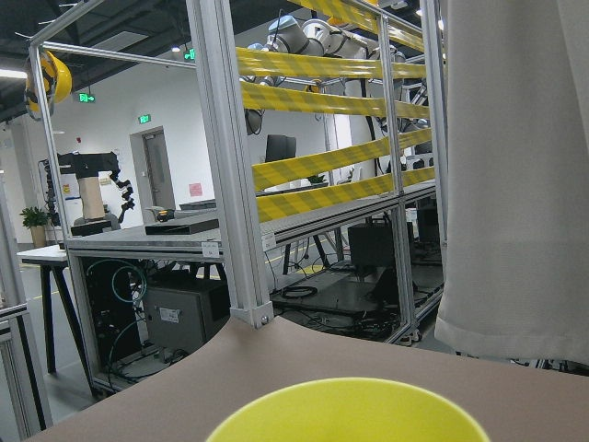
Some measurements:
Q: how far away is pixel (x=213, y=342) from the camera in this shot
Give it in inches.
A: 16.7 in.
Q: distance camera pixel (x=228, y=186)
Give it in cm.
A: 41.9 cm.
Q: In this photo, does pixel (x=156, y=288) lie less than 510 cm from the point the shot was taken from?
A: Yes.
